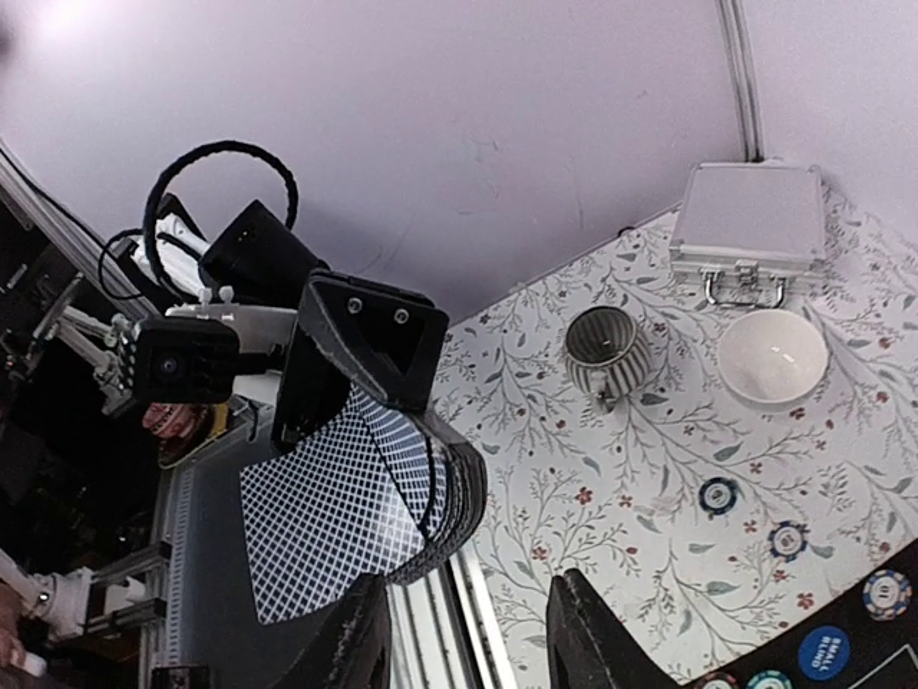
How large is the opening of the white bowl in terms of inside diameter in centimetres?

About 10.6 cm

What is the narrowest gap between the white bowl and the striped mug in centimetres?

About 7.9 cm

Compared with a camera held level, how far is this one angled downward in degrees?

About 41 degrees

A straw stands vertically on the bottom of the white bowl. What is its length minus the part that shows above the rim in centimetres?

About 5.2 cm

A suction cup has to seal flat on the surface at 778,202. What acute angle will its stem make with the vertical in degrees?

About 0 degrees

